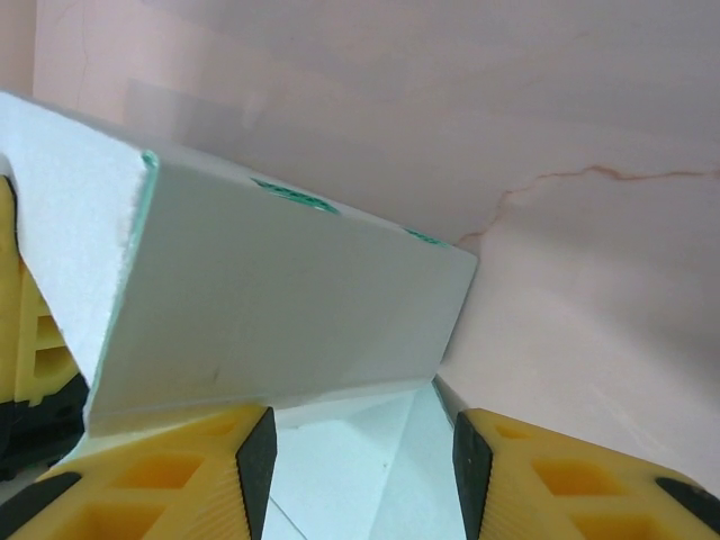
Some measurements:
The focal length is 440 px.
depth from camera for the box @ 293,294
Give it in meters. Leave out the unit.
0.087
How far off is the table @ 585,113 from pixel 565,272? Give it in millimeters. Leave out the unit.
42
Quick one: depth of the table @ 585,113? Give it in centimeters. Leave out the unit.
11.4
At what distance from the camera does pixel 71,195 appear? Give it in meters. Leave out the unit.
0.083
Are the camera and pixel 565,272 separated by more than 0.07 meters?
yes
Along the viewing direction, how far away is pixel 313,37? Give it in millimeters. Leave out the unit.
185
